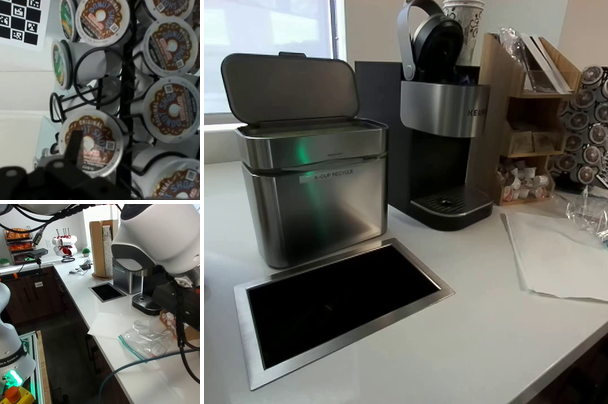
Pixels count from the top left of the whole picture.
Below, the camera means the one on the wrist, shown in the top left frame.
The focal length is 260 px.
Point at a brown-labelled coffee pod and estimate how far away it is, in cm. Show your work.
Position in the image: (102, 151)
Endpoints: (66, 120), (120, 161)
Apparent size = √((120 - 66)² + (161 - 120)²) = 68 px
Physical size ≈ 4.9 cm
Depth = focal length · physical size / apparent size = 260 · 4.9 / 68 = 18.7 cm
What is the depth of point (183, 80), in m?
0.20
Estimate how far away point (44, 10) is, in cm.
36.3
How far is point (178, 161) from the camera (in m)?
0.17
